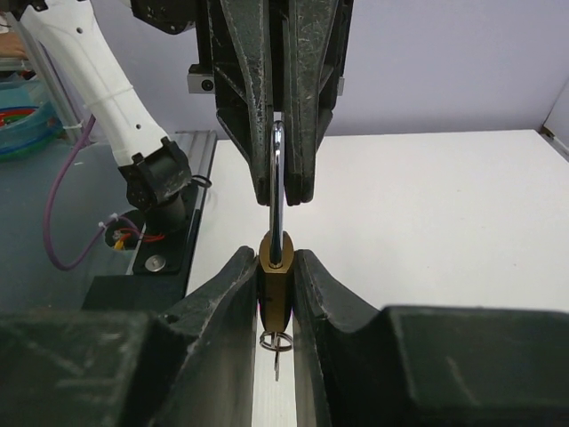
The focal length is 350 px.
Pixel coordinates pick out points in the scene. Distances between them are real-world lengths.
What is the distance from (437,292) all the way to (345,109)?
1.456 ft

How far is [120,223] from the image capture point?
578 mm

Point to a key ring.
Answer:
(276,341)

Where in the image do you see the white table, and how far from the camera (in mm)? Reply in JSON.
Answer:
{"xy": [444, 205], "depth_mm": 592}

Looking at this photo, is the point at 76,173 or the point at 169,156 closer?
the point at 169,156

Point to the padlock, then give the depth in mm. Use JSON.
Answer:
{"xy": [276, 289], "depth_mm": 121}

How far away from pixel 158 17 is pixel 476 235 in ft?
1.705

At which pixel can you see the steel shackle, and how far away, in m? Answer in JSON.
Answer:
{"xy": [277, 169], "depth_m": 0.108}

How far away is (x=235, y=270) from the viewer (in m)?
0.108

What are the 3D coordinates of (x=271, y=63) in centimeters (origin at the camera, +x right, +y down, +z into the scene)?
(-0.3, -4.8, 11.4)

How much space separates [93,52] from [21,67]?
3.177ft

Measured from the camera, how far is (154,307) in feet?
1.521

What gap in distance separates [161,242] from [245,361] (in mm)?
480

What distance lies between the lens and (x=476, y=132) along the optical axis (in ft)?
2.482

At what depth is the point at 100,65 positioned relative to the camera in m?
0.405

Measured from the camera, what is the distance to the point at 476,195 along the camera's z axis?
60.7 cm

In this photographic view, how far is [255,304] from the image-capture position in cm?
12.5

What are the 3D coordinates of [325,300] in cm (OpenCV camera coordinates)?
(1.1, 2.2, 8.6)

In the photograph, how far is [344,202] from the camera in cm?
60.3

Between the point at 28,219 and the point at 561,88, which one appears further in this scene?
the point at 561,88
